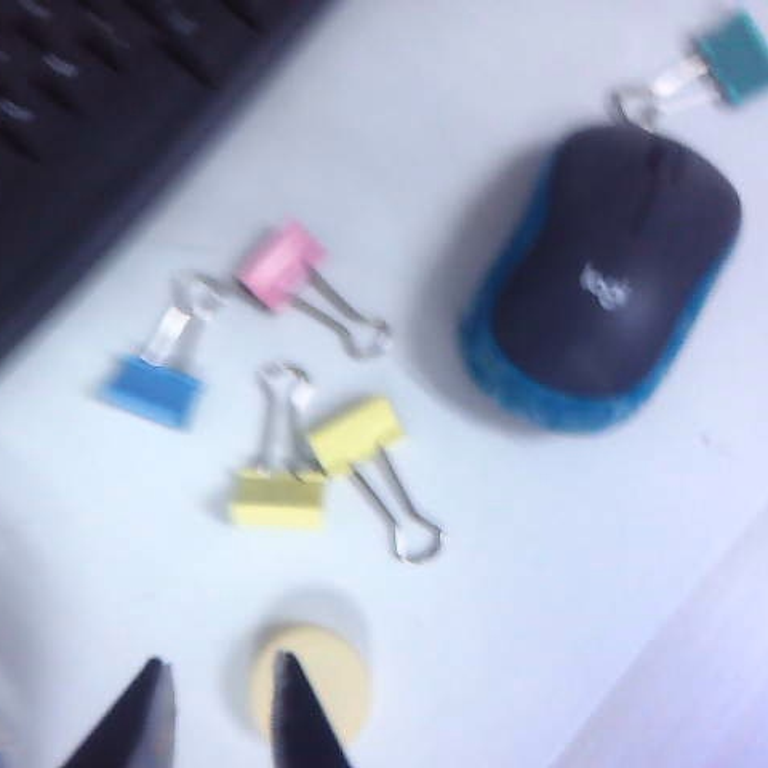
three-part end effector move to the blue-black mouse seen at x=588, y=304 ... 82 millimeters to the right, 8 millimeters up, 108 millimeters forward
finger alignment to the pink clip seen at x=280, y=264 ... 3 millimeters to the right, 4 millimeters up
the pale yellow round tape roll seen at x=335, y=668 approach depth from the fingertips ... 69 millimeters
fingertip-to-blue clip seen at x=149, y=384 distance ... 133 millimeters
remaining fingertip advance to the pink clip seen at x=280, y=264 ... 147 millimeters
the yellow clip seen at x=352, y=439 sideways correction ... 24 millimeters to the right
